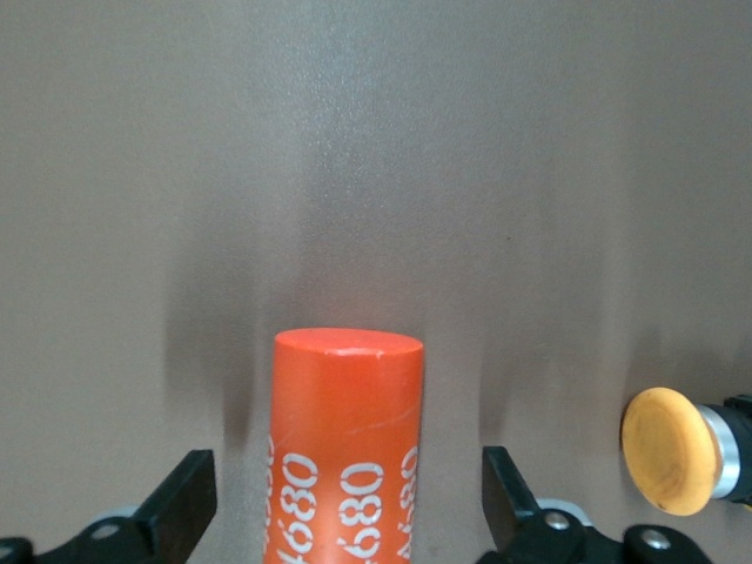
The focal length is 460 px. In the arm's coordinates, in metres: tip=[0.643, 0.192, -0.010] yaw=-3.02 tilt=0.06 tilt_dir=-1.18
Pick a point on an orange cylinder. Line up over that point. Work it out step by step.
Orange cylinder: at (346, 384)
Going straight down, the gripper lands at: (351, 459)
Offset right in the picture ≈ 0.003 m
Offset up in the picture ≈ 0.037 m
Picture right, in the arm's axes = (cos(yaw), sin(yaw)) = (cos(-3.02), sin(-3.02)) = (-0.993, -0.121)
Picture up, in the arm's axes = (-sin(yaw), cos(yaw)) = (0.121, -0.993)
Move = offset right * picture right + offset up * picture up = 0.003 * (-0.993, -0.121) + 0.037 * (0.121, -0.993) = (0.001, -0.037) m
Goal = tip + move = (0.643, 0.192) + (0.001, -0.037) = (0.644, 0.155) m
Length of the move = sqrt(0.001^2 + (-0.037)^2) = 0.037 m
Lined up to begin with (within 0.02 m)? 0.037 >= 0.02, so no
